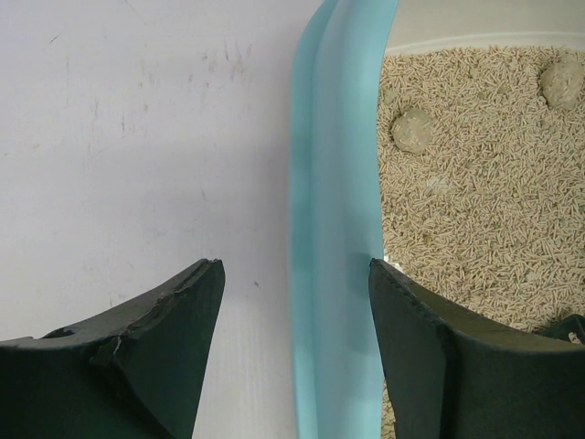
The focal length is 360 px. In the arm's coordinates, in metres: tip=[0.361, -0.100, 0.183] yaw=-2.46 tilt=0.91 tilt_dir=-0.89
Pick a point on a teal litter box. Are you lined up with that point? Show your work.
Teal litter box: at (335, 212)
Where the gripper would land if lowered straight down: (294, 256)
Gap right in the picture ≈ 0.021 m
Gap up in the picture ≈ 0.024 m
Picture right, in the arm's axes = (cos(yaw), sin(yaw)) = (cos(-2.46), sin(-2.46)) = (-0.777, -0.630)
Picture up, in the arm's axes = (-sin(yaw), cos(yaw)) = (0.630, -0.777)
Move = gap right × picture right + gap up × picture up = 0.021 × (-0.777, -0.630) + 0.024 × (0.630, -0.777) = (-0.001, -0.032) m
New position = tip + move = (0.361, -0.100) + (-0.001, -0.032) = (0.360, -0.132) m
Length of the move = √((-0.001)² + (-0.032)²) = 0.032 m
Lined up (within 0.02 m)? 0.032 ≥ 0.02, so no
